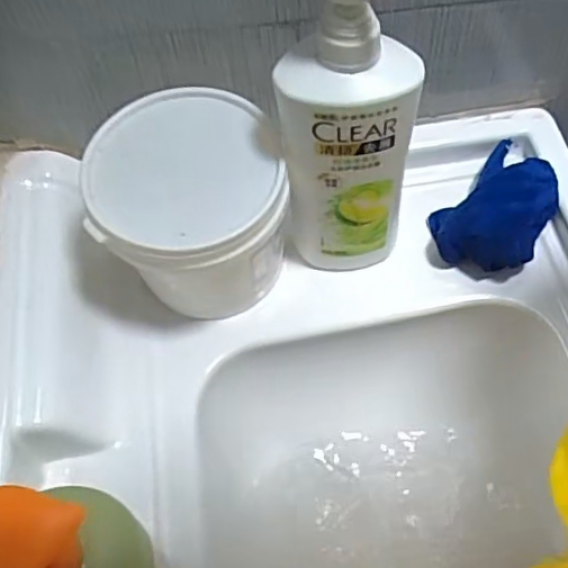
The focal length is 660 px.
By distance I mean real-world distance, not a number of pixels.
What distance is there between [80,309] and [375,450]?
254 mm

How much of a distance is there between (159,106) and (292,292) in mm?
167

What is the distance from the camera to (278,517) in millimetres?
536

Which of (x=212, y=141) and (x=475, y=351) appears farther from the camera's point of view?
(x=475, y=351)

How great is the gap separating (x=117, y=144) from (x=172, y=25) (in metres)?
0.088

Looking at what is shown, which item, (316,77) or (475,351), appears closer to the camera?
(316,77)

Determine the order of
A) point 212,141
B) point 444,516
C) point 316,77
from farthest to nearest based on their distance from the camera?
1. point 444,516
2. point 212,141
3. point 316,77

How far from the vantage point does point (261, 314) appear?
20.15 inches

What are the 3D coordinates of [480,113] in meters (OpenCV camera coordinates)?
(0.175, -0.152, 0.565)

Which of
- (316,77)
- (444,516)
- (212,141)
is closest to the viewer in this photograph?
(316,77)

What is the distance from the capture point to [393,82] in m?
0.374

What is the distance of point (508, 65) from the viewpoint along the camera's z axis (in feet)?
1.740

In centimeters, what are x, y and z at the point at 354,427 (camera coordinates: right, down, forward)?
(6.1, 11.9, 55.1)

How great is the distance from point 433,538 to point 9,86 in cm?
45.2

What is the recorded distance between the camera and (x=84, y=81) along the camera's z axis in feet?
1.598

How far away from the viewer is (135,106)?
45.3cm

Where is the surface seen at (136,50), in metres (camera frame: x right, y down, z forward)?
(-0.097, -0.160, 0.468)

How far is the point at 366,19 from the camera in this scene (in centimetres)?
35.1

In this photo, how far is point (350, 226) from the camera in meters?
0.470

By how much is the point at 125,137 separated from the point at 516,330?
0.335 m

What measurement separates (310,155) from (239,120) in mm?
63

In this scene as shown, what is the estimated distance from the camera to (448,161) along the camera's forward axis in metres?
0.562
